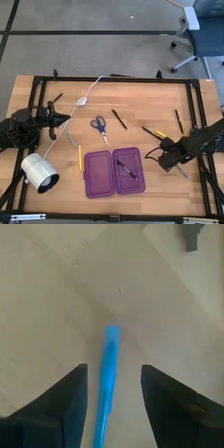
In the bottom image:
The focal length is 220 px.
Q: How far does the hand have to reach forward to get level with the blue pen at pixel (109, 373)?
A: Roughly 2.9 centimeters
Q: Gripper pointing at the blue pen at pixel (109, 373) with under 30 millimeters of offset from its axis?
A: Yes
